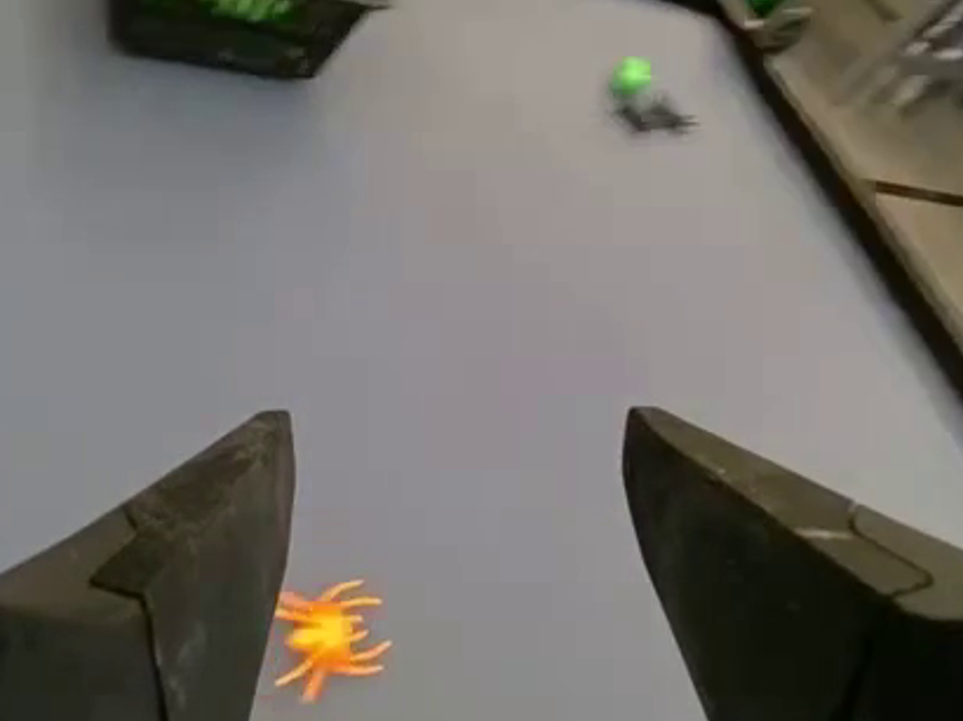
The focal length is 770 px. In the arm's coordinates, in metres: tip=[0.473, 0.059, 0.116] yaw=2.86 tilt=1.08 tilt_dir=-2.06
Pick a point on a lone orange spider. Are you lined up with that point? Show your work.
Lone orange spider: pixel (325, 628)
Going straight down, the gripper lands at: (257, 666)
Error right in the image ≈ 0.018 m
Error up in the image ≈ 0.011 m
Image right, in the arm's axes = (cos(yaw), sin(yaw)) = (cos(2.86), sin(2.86)) = (-0.961, 0.278)
Image up, in the arm's axes = (-sin(yaw), cos(yaw)) = (-0.278, -0.961)
Move = error right × image right + error up × image up = 0.018 × (-0.961, 0.278) + 0.011 × (-0.278, -0.961) = (-0.020, -0.006) m
Target = tip + move = (0.473, 0.059) + (-0.020, -0.006) = (0.453, 0.053) m
Distance to move = √((-0.020)² + (-0.006)²) = 0.021 m
Lined up (within 0.02 m)? 0.021 ≥ 0.02, so no
